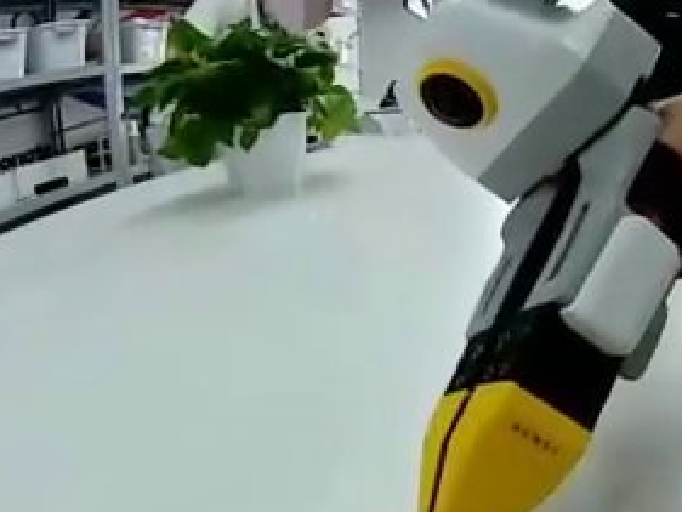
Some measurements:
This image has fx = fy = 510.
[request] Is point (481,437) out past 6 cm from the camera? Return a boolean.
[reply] true
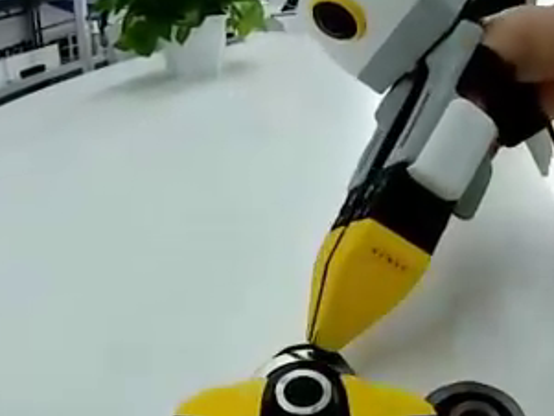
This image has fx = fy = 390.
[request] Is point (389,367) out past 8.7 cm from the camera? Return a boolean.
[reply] true
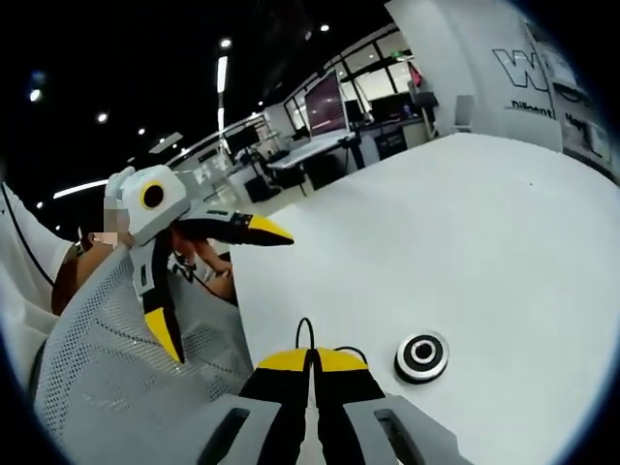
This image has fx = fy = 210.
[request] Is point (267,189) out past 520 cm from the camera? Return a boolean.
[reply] false
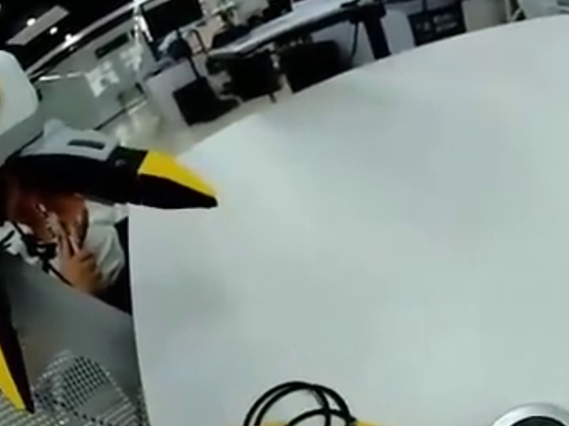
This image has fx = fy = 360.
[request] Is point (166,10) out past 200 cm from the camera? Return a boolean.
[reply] true
